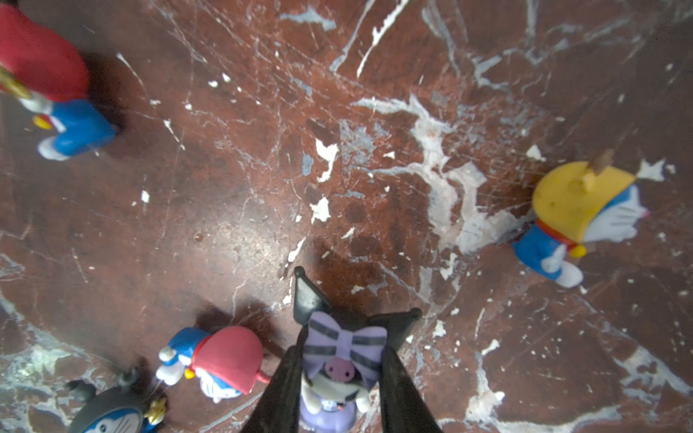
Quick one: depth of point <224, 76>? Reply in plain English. From the viewpoint of this photo, point <224, 76> is 0.102 m away.
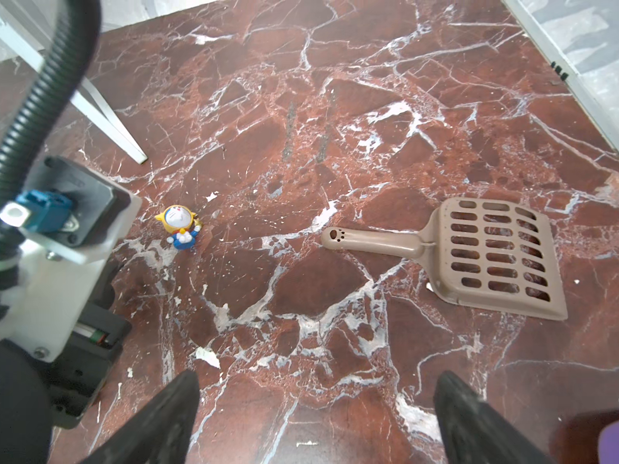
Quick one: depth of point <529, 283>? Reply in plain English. From the viewpoint of this photo, point <529, 283> is 0.192 m away.
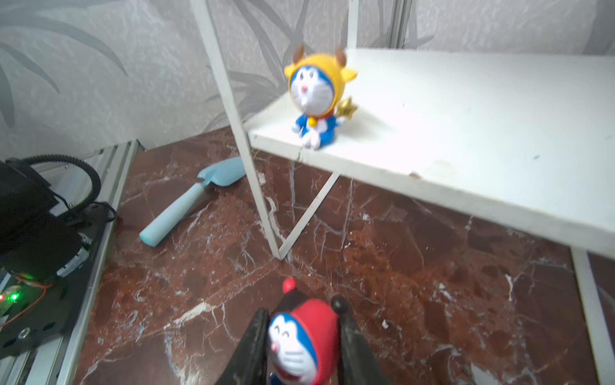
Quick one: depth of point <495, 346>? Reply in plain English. From the viewpoint of this photo, point <495, 346> is 0.187 m away.
